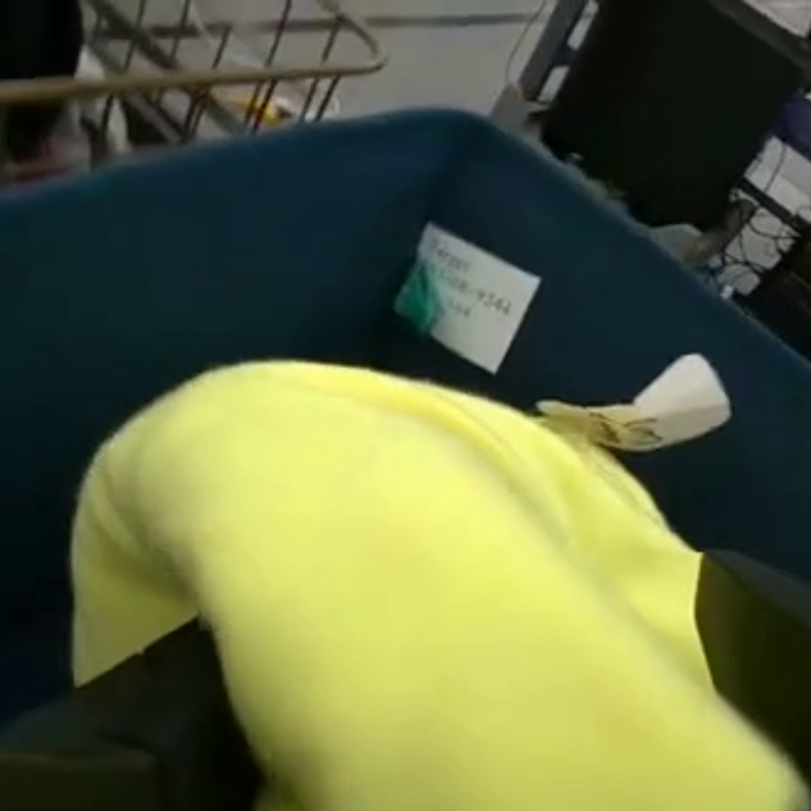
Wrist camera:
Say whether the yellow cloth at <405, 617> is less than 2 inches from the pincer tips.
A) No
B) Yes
B)

